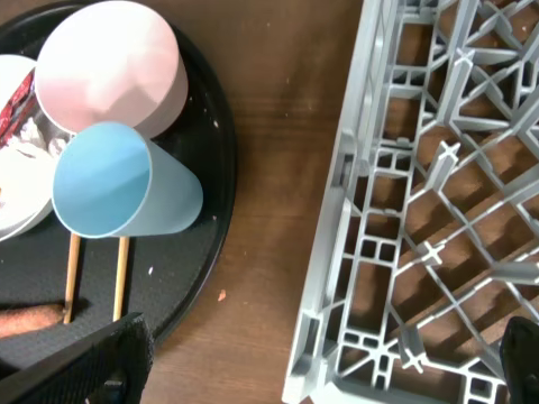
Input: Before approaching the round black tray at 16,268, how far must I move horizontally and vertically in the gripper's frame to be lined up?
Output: 0.283 m left, then 0.124 m down.
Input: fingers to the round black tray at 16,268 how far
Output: 0.369 m.
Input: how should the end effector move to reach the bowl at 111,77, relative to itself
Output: 0.197 m left, then 0.036 m up, then 0.280 m forward.
